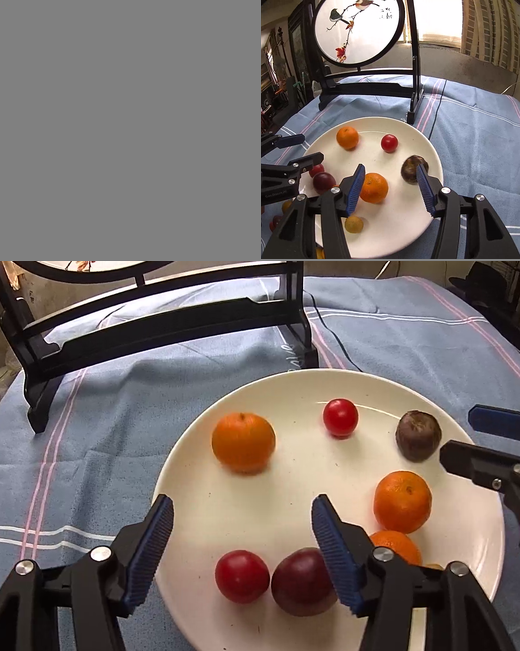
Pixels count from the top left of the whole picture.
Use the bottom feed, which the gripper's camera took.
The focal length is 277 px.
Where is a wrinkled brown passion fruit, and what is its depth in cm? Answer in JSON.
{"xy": [419, 436], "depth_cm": 18.8}
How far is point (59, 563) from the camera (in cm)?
15.6
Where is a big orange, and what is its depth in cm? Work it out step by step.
Position in the image: (244, 442)
Opposite edges: (210, 441), (275, 446)
Size in the image = sqrt((275 - 210)^2 + (446 - 441)^2) = 65 px
Real size: about 4.6 cm
Distance = focal length * real size / size in the image = 277 * 4.6 / 65 = 19.6 cm
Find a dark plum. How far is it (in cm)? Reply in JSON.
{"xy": [302, 582], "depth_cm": 12.1}
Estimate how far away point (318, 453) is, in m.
0.215
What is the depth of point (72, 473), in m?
0.222
